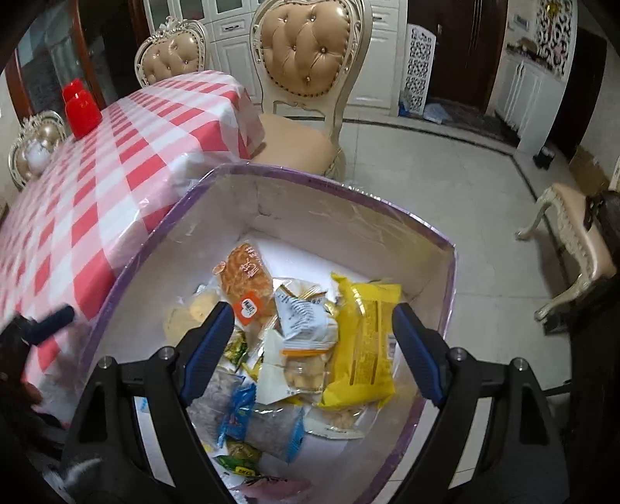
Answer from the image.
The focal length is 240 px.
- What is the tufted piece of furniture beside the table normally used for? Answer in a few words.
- Sitting on
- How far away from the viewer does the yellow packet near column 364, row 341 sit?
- 18.8 centimetres
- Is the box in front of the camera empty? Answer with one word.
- No
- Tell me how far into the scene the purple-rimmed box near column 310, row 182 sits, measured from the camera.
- 22.9 centimetres
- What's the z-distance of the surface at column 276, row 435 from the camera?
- 17.2 centimetres
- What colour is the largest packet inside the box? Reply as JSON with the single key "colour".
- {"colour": "yellow"}
